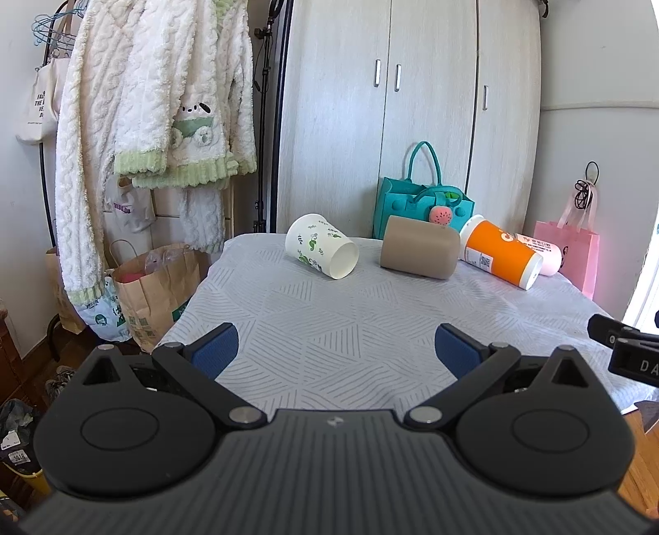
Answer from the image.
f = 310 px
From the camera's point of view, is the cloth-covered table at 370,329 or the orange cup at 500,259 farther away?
The orange cup.
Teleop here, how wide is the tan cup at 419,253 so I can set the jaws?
~2.9in.
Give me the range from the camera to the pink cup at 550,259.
~17.4in.
